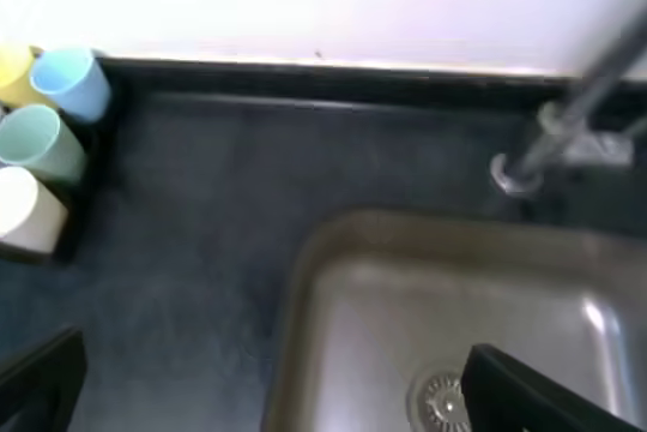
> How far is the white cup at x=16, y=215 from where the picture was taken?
39.5 cm.
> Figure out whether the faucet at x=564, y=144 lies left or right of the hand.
Right.
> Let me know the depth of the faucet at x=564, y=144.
36.7 cm.
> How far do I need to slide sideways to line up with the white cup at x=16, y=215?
Left by 28.1 cm.
